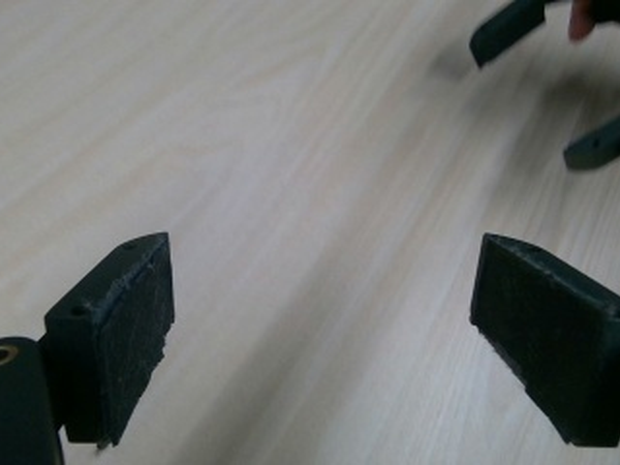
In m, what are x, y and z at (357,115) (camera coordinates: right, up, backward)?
(0.027, 0.068, -0.244)

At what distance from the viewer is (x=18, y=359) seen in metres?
0.060

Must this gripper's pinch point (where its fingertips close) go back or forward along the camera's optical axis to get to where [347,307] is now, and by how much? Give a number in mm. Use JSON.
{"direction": "forward", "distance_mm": 72}

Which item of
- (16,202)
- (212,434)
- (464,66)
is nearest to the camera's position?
(212,434)

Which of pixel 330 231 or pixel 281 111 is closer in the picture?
pixel 330 231

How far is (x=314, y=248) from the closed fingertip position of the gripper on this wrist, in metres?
0.084

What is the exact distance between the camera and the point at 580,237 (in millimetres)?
228

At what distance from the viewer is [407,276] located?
0.199 meters

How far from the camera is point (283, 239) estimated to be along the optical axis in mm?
197

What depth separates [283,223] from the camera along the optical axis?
0.660 feet

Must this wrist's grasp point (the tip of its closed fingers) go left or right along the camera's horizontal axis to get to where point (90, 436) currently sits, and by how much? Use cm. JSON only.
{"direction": "left", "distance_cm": 4.0}

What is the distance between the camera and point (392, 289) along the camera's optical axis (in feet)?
0.637

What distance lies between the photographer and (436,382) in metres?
0.177

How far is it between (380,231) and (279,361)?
0.263 ft

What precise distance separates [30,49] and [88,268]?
14.4 centimetres

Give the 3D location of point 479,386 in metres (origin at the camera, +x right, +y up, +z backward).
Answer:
(0.071, -0.065, -0.179)

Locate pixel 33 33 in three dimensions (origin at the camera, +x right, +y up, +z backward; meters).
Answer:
(-0.159, 0.115, -0.232)

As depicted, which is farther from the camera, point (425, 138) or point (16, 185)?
point (425, 138)

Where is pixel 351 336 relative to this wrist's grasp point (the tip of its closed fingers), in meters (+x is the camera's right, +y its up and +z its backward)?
(0.014, -0.037, -0.066)

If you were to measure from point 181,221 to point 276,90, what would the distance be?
10.1 cm

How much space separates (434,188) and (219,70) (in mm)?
140

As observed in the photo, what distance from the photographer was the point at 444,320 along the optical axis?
191 mm

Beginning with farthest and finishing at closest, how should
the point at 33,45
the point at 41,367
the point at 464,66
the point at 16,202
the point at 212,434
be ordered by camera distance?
1. the point at 464,66
2. the point at 33,45
3. the point at 16,202
4. the point at 212,434
5. the point at 41,367

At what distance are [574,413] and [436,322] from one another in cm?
11.7

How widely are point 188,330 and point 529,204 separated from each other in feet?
0.619

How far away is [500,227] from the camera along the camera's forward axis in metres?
0.223
